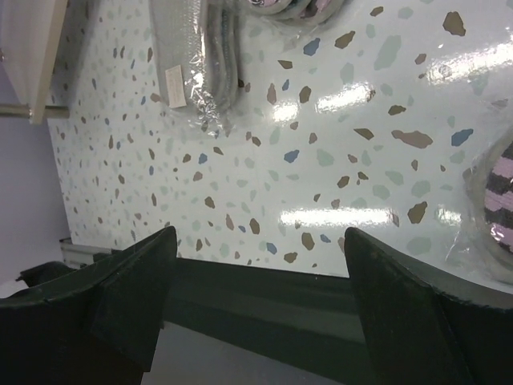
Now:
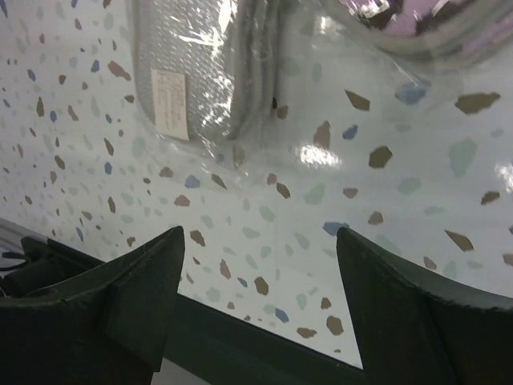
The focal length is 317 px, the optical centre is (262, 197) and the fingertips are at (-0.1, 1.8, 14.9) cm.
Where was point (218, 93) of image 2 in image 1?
[197, 69]
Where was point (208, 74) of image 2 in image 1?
[191, 59]
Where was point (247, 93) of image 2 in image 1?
[216, 72]
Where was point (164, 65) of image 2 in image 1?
[171, 64]
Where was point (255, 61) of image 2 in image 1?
[218, 49]
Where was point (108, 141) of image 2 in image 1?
[151, 149]
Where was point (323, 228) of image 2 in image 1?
[284, 159]
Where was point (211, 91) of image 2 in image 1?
[194, 69]
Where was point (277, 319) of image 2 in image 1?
[269, 253]
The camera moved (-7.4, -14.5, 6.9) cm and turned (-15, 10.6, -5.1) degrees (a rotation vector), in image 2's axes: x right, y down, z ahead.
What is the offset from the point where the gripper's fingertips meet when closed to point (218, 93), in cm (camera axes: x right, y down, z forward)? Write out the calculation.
In image 1: (197, 69)
Lens distortion: small
Corrected for the turn = (197, 69) rotated by (15, -10.6, 5.1) degrees = (134, -64)
Parallax in y = -64 - 93 = -157 px
Pixels from centre = -64 - 197 = -261 px
Depth = (focal length * move down - pixels from centre * move ahead) / parallax = (317 * (-14.5) - (-261) * 6.9) / (-157) = (-4596.5 - (-1800.9)) / (-157) = -2795.6 / (-157) = 17.8 cm
Right of the camera = (x - centre x) * depth / focal length = (218 - 262) * 17.8 / 317 = -2.5 cm
Down from the camera = (y - centre y) * depth / focal length = (93 - 197) * 17.8 / 317 = -5.8 cm
From the fingertips = (right, down, depth) - fingertips = (-2.5, -5.8, 17.8) - (-0.1, 1.8, 14.9) = (-2.4, -7.6, 2.9) cm
Between the fingers? no
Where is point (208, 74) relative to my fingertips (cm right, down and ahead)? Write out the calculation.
In image 1: (191, 59)
Lens distortion: small
Corrected for the turn = (191, 59) rotated by (15, -10.6, 5.1) degrees = (127, -81)
Parallax in y = -81 - 74 = -155 px
Pixels from centre = -81 - 197 = -278 px
Depth = (focal length * move down - pixels from centre * move ahead) / parallax = (317 * (-14.5) - (-278) * 6.9) / (-155) = (-4596.5 - (-1918.2)) / (-155) = -2678.3 / (-155) = 17.3 cm
Right of the camera = (x - centre x) * depth / focal length = (208 - 262) * 17.3 / 317 = -2.9 cm
Down from the camera = (y - centre y) * depth / focal length = (74 - 197) * 17.3 / 317 = -6.7 cm
From the fingertips = (right, down, depth) - fingertips = (-2.9, -6.7, 17.3) - (-0.1, 1.8, 14.9) = (-2.8, -8.5, 2.4) cm
Between the fingers? no
